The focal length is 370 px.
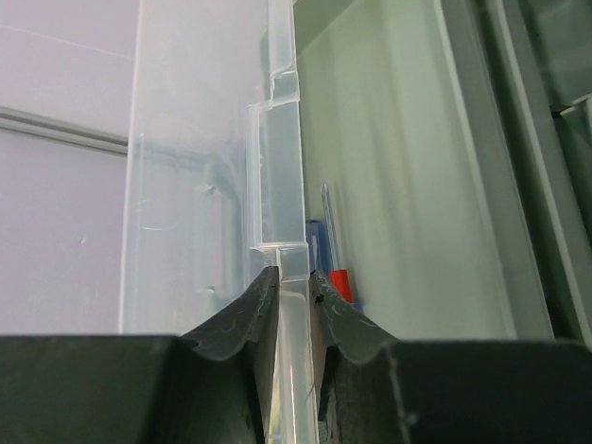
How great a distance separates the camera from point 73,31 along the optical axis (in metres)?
0.481

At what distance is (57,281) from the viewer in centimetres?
60.4

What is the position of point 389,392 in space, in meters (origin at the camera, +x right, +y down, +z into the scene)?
(0.009, 0.017, 0.036)

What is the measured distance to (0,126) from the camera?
60.7cm

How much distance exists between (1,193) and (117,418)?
72.8cm

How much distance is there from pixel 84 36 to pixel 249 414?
0.580 meters

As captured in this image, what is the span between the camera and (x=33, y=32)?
476 millimetres

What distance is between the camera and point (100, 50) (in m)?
0.515

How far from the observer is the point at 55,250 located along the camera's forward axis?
614 mm

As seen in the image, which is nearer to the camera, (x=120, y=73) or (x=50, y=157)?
(x=120, y=73)

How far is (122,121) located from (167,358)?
0.741 meters

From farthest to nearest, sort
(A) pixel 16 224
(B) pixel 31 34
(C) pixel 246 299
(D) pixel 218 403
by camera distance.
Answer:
(A) pixel 16 224 → (B) pixel 31 34 → (C) pixel 246 299 → (D) pixel 218 403

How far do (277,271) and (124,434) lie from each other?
0.358 ft

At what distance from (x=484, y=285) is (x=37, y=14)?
1.865 ft

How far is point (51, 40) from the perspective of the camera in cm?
49.0

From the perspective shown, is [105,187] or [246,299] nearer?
[246,299]

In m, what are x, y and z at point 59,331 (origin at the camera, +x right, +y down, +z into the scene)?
(-0.380, 0.176, 0.586)

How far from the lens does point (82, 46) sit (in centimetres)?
50.6

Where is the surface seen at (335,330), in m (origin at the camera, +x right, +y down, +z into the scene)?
(0.009, 0.024, 0.082)

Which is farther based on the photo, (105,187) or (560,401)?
(105,187)

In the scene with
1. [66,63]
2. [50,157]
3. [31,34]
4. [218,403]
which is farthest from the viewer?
[50,157]

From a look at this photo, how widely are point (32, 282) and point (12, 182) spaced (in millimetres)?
170

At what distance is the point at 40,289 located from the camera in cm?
58.6
